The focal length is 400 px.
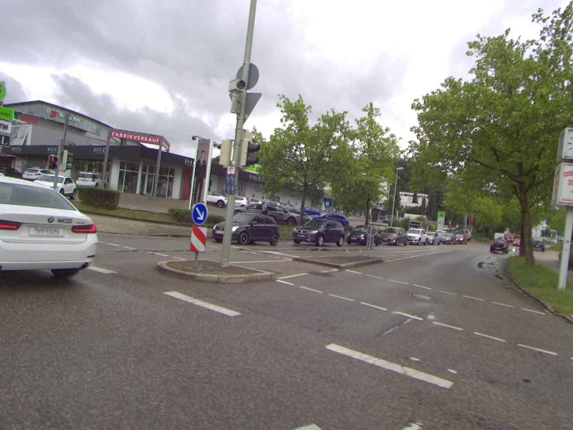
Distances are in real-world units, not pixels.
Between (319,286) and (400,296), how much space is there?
1.93 metres

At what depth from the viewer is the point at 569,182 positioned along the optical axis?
12449mm

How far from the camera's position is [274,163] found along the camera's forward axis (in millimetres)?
29046

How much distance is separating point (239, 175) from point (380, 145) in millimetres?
29068

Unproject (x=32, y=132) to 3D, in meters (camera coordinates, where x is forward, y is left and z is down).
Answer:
(61.24, 36.19, -11.37)

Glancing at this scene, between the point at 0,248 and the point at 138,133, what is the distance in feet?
118

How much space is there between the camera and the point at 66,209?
5891 mm

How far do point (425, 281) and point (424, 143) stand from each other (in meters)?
11.4

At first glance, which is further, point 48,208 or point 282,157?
point 282,157

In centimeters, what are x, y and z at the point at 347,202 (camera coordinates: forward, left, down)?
(3794, -585, -119)

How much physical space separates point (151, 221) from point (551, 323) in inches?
840

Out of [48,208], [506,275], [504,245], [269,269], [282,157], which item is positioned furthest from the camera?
[504,245]

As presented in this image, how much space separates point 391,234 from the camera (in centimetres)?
3503

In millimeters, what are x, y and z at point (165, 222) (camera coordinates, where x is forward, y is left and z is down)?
(25061, 7231, 421)

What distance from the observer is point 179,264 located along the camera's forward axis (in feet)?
28.7

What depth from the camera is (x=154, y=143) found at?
38722 mm

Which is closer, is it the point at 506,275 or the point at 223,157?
the point at 223,157

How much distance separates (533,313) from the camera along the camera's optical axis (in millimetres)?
9365

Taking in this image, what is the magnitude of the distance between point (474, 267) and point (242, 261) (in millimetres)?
14868

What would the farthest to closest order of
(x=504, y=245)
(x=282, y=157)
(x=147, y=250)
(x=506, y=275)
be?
(x=504, y=245)
(x=282, y=157)
(x=506, y=275)
(x=147, y=250)

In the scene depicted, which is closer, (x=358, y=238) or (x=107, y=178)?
(x=358, y=238)

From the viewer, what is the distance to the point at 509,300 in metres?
10.9

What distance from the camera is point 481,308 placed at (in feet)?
29.5
